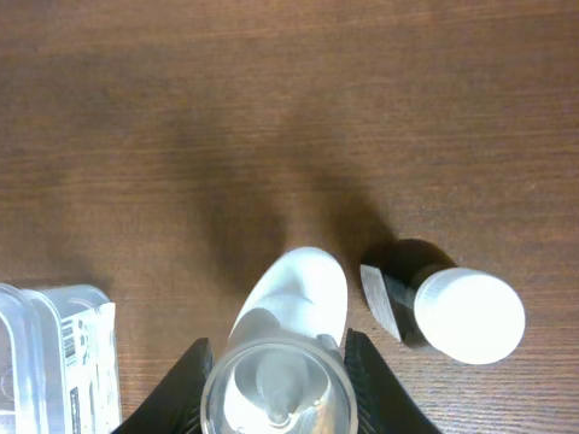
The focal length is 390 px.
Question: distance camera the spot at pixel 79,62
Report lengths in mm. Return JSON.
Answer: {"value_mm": 247}

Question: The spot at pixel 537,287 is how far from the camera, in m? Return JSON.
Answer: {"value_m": 0.244}

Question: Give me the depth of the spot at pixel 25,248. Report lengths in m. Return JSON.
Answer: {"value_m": 0.238}

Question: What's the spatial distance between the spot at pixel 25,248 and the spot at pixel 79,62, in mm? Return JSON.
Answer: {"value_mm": 127}

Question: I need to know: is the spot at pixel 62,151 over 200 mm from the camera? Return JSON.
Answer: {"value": true}

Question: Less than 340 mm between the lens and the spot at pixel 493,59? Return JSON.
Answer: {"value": true}

